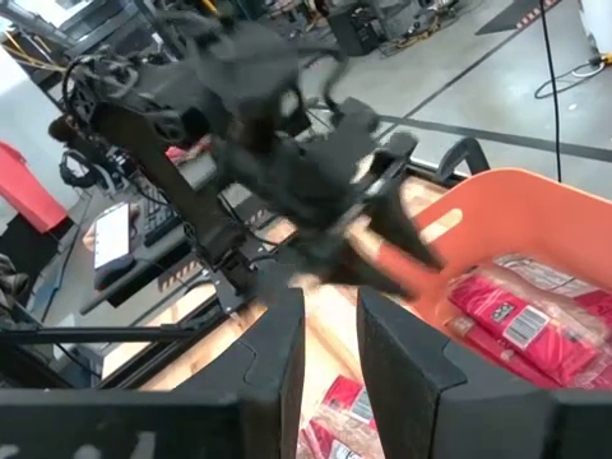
### Which has the larger depth value, pixel (264,84) or pixel (106,56)?
Pixel (106,56)

### Camera-to-pixel (560,147) range? Roughly is fine. Write numbers in words.
Two hundred five centimetres

### Determine whether pixel (94,287) or pixel (29,207) is closer to the camera.
Pixel (94,287)

### Where along the depth axis is pixel (472,55), counting from the camera? Roughly is fine. Write numbers in words.
Three hundred forty-nine centimetres

### In the actual world, pixel (566,46) is how far from pixel (106,56)? Roughly is fine. Write numbers in words.
Three hundred twenty-two centimetres

### Is pixel (566,46) nearer than 180 centimetres to the camera or not?
No

### Find the distance between pixel (29,207) and pixel (94,287). Roughly is fine. Write numbers in words.
Three hundred seventy-one centimetres

